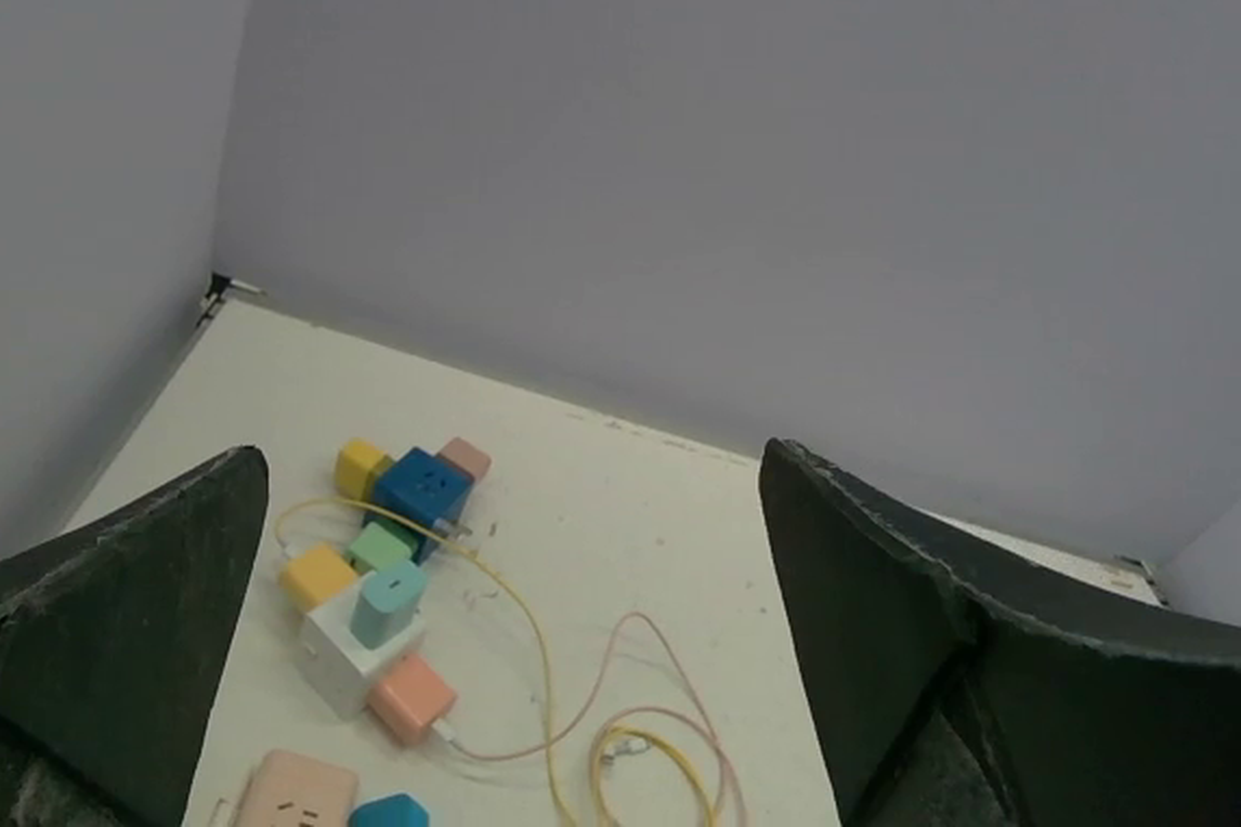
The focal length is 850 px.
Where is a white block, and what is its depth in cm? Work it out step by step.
Pixel: (343, 665)
Edge pixels: (315, 609), (386, 671)
Apparent span = √((386 − 315)² + (671 − 609)²) = 94 px
Actual span ≈ 6.2 cm
Distance from the camera = focal length × actual span ÷ apparent span = 850 × 6.2 ÷ 94 = 56.1 cm
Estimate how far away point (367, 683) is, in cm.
53.9
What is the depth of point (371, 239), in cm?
85.9
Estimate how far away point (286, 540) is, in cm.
65.3
